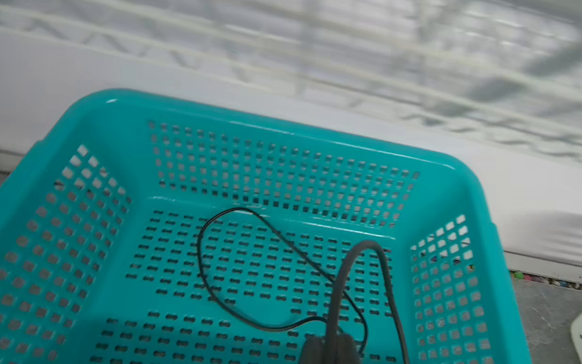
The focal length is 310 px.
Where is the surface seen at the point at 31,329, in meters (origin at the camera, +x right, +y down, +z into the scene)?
(-0.180, 0.096, 0.242)

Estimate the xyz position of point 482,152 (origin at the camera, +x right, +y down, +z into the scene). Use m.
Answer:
(0.174, -0.025, 0.268)

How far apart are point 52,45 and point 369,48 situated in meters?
0.242

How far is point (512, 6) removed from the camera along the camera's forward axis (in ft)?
0.578

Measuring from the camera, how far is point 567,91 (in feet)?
0.683

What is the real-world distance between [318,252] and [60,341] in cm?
21.9

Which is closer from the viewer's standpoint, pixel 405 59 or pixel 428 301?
pixel 405 59

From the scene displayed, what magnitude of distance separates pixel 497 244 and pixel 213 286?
0.246 m

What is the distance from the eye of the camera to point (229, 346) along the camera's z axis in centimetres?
27.6

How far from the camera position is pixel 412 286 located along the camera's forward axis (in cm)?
30.2

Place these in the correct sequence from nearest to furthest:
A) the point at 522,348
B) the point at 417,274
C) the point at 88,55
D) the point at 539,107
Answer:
the point at 522,348
the point at 539,107
the point at 88,55
the point at 417,274

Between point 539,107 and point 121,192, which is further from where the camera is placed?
point 121,192

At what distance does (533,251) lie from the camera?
35.7 centimetres

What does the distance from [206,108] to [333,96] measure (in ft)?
0.362

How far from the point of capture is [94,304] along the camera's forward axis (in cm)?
28.6

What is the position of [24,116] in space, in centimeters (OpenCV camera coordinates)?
(-25.5, -5.9, 33.2)

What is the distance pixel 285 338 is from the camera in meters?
0.282

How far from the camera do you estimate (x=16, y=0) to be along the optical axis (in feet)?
0.776

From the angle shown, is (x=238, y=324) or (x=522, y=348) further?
(x=238, y=324)

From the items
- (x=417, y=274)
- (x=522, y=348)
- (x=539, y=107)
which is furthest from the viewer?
(x=417, y=274)

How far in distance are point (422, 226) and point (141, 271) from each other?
271mm

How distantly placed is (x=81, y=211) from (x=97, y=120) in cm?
7.0

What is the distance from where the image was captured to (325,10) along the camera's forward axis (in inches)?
7.87
